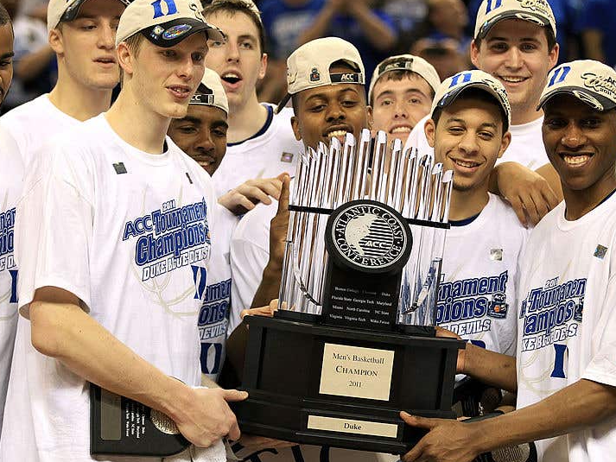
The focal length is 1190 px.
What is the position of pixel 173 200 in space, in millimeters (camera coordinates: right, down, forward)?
(-471, -106, 4204)

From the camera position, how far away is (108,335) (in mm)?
3886

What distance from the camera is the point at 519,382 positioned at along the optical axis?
428cm

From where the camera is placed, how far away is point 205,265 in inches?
171

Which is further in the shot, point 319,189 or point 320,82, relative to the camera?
point 320,82

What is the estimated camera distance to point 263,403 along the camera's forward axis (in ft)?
13.2

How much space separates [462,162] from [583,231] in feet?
2.05

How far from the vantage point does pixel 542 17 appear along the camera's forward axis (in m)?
5.37

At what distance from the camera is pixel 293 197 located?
4005 mm

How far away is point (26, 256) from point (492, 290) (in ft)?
5.80

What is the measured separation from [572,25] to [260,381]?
26.1 feet

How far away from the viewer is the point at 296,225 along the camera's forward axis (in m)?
4.01

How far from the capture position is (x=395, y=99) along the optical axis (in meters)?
5.85

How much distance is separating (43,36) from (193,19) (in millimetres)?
6046

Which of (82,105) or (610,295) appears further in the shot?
(82,105)

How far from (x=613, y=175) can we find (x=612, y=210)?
0.56ft

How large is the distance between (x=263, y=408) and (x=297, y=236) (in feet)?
1.93

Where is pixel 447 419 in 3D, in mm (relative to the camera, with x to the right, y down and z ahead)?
(467, 633, 4005)

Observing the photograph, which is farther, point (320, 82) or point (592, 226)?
point (320, 82)

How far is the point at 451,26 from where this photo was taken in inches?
398

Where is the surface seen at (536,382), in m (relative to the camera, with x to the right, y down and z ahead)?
(0.81, 0.54, 4.20)
